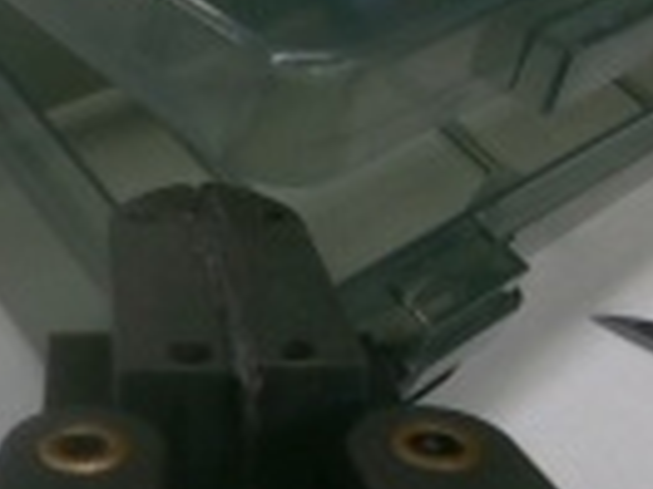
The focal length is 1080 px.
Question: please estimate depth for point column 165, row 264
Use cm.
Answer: That's 9.0 cm.

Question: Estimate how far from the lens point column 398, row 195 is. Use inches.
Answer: It's 7.6 in away.

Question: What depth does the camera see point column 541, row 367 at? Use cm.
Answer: Its depth is about 18.2 cm.

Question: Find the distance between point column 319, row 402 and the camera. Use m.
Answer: 0.079 m.

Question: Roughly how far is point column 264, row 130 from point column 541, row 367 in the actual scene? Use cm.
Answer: It's about 10.6 cm.

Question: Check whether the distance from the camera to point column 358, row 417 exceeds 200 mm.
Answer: no

